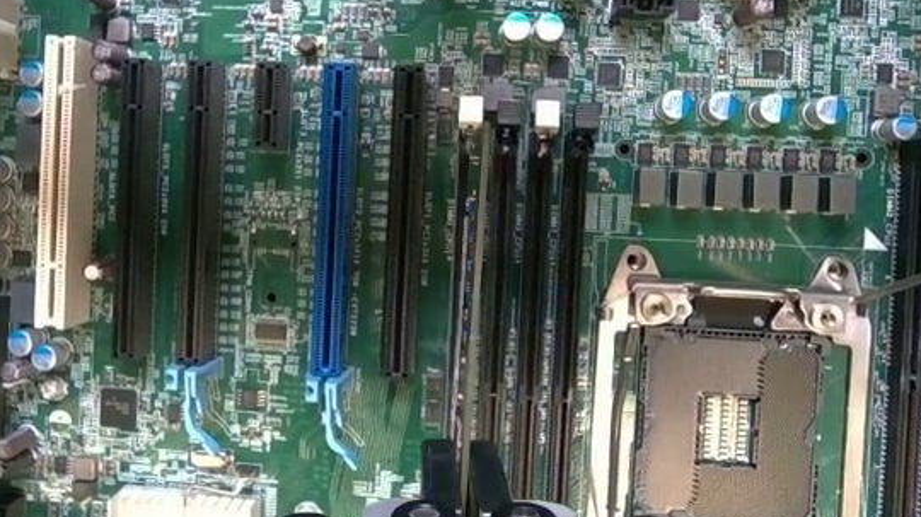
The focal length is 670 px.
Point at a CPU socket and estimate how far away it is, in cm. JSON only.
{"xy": [732, 413], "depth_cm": 19.2}
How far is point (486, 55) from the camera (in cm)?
19.9
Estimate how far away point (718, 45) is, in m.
0.193
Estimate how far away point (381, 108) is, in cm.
20.1
